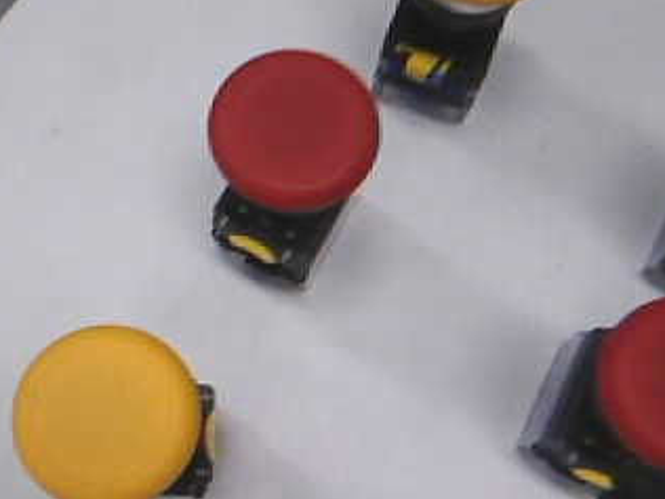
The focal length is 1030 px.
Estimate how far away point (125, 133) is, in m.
0.303
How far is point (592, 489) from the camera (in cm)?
28.1
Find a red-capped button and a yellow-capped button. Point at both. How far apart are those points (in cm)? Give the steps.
Red-capped button: pixel (293, 125), depth ≈ 22.5 cm
Yellow-capped button: pixel (106, 420), depth ≈ 20.9 cm
Offset across the image ≈ 7.3 cm
Depth offset = 22.5 - 20.9 = 1.6 cm
Total distance = sqrt(offset across the image^2 + depth offset^2) = sqrt(7.3^2 + 1.6^2) = 7.5 cm
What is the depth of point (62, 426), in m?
0.208
